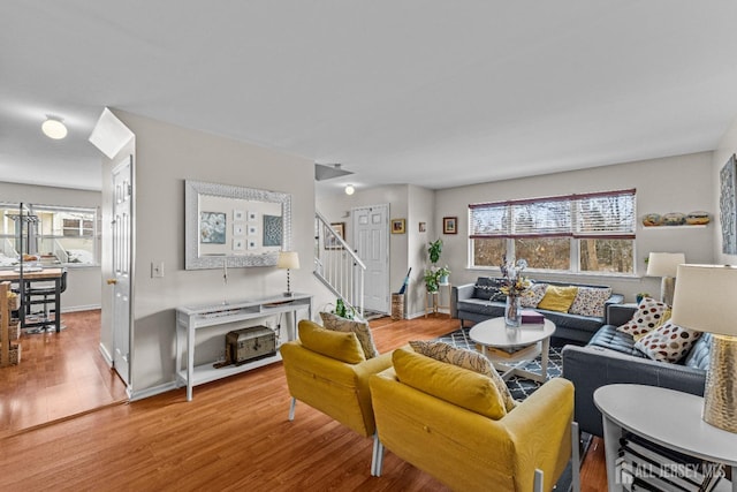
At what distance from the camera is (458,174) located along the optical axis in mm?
5277

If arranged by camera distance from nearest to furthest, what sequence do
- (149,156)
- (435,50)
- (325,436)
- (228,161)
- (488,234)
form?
1. (435,50)
2. (325,436)
3. (149,156)
4. (228,161)
5. (488,234)

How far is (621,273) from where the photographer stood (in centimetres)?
467

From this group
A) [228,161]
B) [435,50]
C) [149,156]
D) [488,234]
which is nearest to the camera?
[435,50]

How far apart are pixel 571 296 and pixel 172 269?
484 cm

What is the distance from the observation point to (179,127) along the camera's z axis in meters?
3.21

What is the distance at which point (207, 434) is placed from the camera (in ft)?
7.93

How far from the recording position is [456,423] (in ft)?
4.71

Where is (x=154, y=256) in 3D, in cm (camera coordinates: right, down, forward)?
(-198, 10, 310)

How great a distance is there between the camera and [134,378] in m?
2.95

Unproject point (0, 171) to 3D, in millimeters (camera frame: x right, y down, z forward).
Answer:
(-5573, -1134, 5062)

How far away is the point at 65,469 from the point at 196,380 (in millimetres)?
1044

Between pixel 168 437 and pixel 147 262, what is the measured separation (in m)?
1.51

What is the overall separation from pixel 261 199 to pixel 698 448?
3808 millimetres

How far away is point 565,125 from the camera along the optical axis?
314 centimetres

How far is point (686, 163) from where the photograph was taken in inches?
163

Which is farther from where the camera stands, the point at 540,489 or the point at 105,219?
the point at 105,219

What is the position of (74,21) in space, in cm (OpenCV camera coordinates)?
(-149, -114, 169)

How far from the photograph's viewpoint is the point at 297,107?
2797 mm

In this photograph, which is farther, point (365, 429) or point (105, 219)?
point (105, 219)

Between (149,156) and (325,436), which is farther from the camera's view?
(149,156)

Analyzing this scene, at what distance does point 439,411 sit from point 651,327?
2883mm

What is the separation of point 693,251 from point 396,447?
4.61 meters
